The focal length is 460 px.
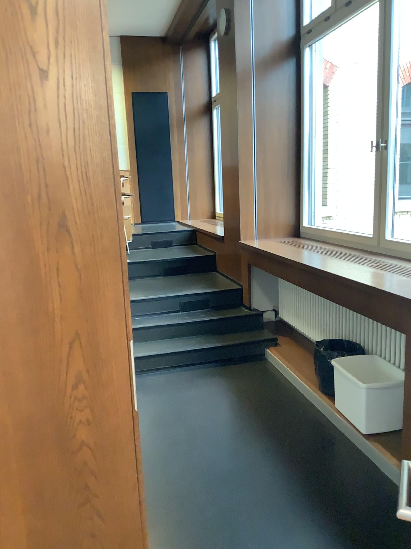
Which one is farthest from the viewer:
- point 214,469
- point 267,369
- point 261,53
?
point 261,53

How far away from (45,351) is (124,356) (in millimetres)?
216

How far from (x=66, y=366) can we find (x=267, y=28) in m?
3.97

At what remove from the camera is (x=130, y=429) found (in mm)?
1339

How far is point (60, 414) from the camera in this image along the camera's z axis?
1.26 m

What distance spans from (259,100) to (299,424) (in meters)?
2.95

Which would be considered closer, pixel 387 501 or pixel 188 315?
pixel 387 501

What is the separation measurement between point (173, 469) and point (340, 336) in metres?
1.60

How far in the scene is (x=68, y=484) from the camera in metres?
1.30

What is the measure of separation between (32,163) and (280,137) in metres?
3.61

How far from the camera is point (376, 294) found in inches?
91.7

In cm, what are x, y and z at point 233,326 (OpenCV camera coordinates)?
(26, 53, 420)

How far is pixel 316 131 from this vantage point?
443cm

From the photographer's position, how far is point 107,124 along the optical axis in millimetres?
1144

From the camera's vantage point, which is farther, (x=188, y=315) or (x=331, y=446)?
(x=188, y=315)

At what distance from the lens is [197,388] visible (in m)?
3.45

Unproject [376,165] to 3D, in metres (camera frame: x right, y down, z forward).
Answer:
(1.22, -0.73, 3.23)

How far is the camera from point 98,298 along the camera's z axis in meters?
1.24

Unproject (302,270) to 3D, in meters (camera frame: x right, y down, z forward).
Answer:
(0.68, 0.01, 3.19)

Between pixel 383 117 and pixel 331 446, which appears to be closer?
pixel 331 446

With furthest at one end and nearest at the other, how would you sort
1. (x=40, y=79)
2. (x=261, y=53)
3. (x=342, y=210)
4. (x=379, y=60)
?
1. (x=342, y=210)
2. (x=261, y=53)
3. (x=379, y=60)
4. (x=40, y=79)

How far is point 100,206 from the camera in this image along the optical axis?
118 cm

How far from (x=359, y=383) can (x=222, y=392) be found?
112 centimetres
